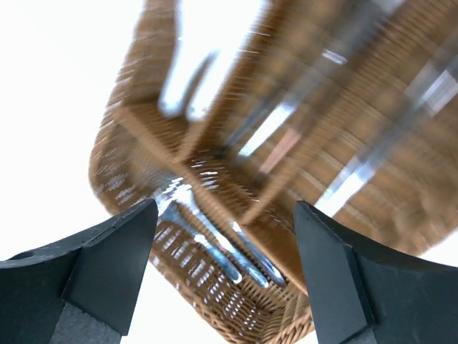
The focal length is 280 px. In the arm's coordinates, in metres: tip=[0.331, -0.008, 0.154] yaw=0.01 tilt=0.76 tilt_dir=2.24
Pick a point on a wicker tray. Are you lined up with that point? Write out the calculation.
Wicker tray: at (404, 208)
Where the gripper would land if it went straight down: (283, 166)
Offset right in the picture ≈ 0.089 m
Offset up in the picture ≈ -0.035 m
Picture right, in the arm's axes = (cos(yaw), sin(yaw)) = (cos(0.01), sin(0.01)) = (1.000, 0.010)
Picture up, in the arm's axes = (-sin(yaw), cos(yaw)) = (-0.010, 1.000)
Move = offset right × picture right + offset up × picture up = 0.089 × (1.000, 0.010) + (-0.035) × (-0.010, 1.000) = (0.089, -0.034) m
New position = tip + move = (0.331, -0.008) + (0.089, -0.034) = (0.420, -0.042) m
Length of the move = √(0.089² + (-0.034)²) = 0.095 m
Lined up (within 0.02 m)? 0.095 ≥ 0.02, so no
